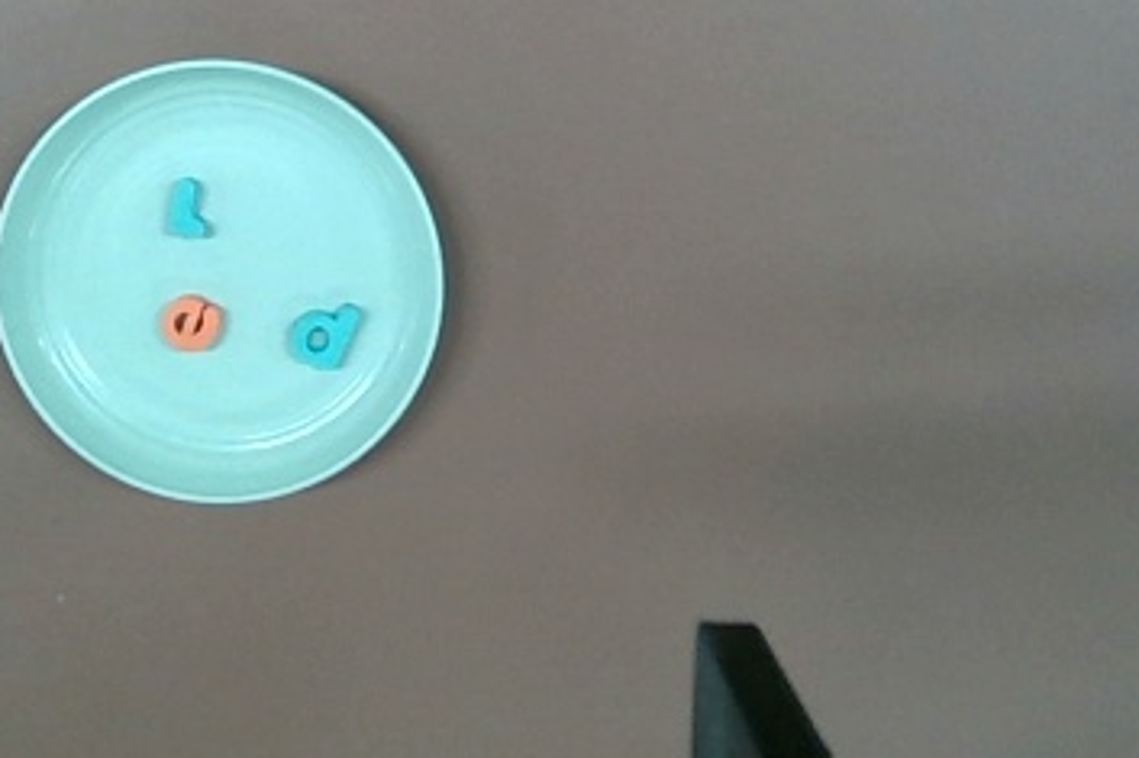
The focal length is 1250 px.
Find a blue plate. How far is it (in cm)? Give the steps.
Location: (230, 188)
Opposite edges: (217, 62), (217, 501)
Size in the image = 501 - 62 = 439 px
Actual size ≈ 19.8 cm
Depth = focal length * actual size / size in the image = 1250 * 19.8 / 439 = 56.4 cm
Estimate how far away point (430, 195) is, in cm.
56.7
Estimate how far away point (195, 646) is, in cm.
59.8
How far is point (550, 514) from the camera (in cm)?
58.5
